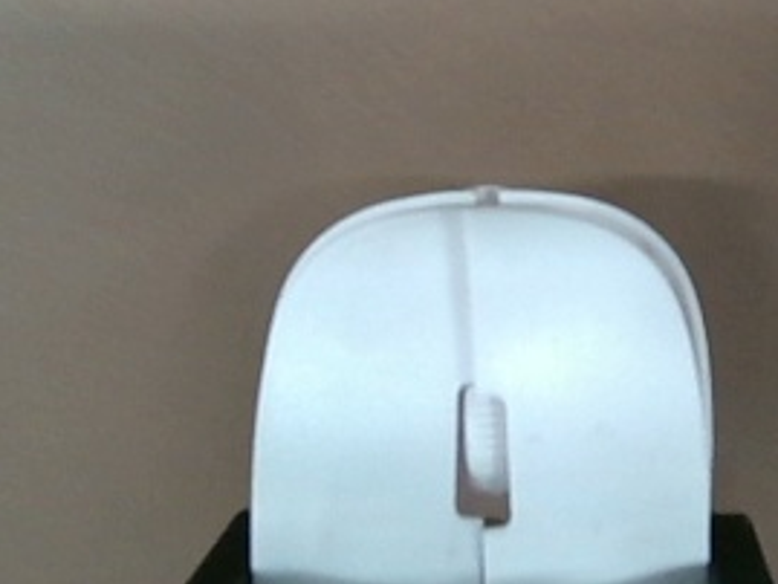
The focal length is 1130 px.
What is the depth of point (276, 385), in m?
0.131
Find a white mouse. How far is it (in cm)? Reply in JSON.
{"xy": [484, 464], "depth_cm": 13.1}
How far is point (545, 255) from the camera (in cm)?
13.2
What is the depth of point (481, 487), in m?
0.131
